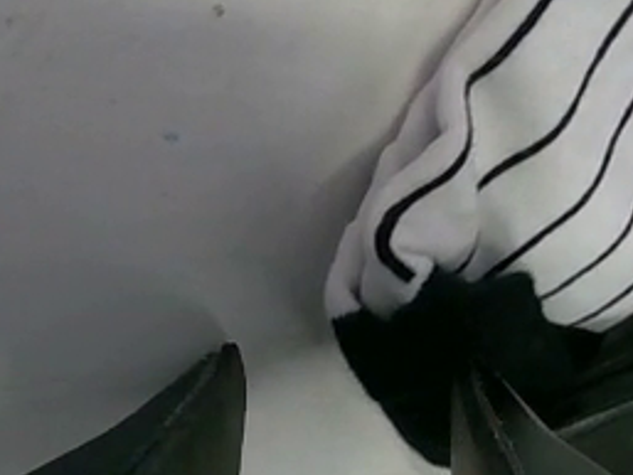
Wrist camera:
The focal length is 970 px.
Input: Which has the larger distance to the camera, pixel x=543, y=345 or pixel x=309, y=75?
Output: Pixel x=543, y=345, by depth.
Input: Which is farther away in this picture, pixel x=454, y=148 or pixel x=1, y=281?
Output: Pixel x=454, y=148 lies farther out.
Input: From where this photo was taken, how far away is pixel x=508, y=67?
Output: It's about 145 mm away.
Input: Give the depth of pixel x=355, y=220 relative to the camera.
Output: Somewhere near 151 mm.
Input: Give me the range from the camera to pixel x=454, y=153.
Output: Approximately 146 mm.
